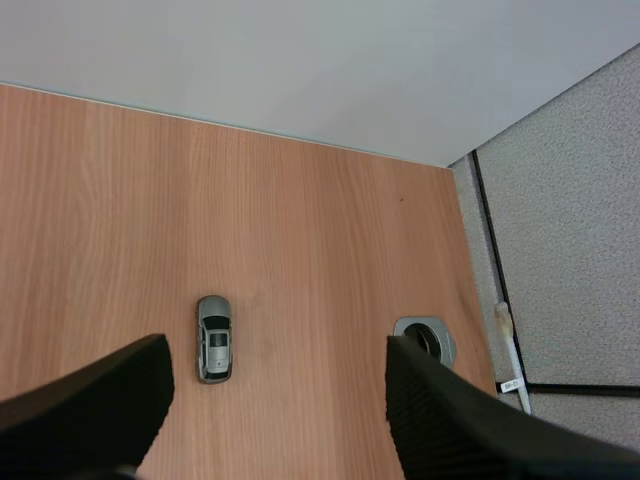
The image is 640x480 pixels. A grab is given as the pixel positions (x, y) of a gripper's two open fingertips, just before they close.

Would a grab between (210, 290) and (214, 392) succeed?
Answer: Yes

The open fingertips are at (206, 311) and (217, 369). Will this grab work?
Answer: No

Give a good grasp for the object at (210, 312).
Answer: [[181, 340], [240, 339]]

